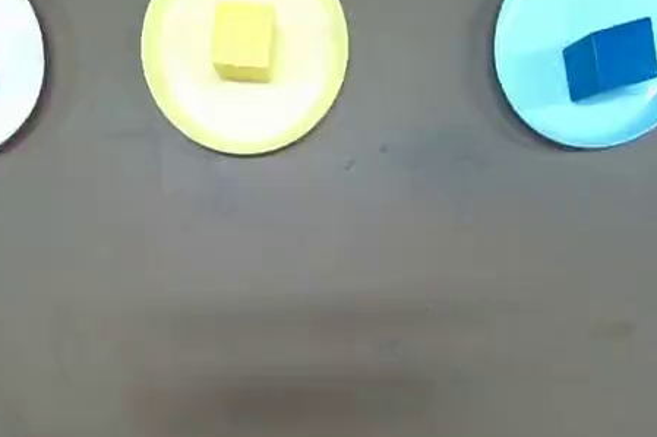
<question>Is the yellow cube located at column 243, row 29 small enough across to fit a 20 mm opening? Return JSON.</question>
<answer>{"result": false}</answer>
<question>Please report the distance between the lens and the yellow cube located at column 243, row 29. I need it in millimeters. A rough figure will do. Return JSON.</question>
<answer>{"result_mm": 466}</answer>
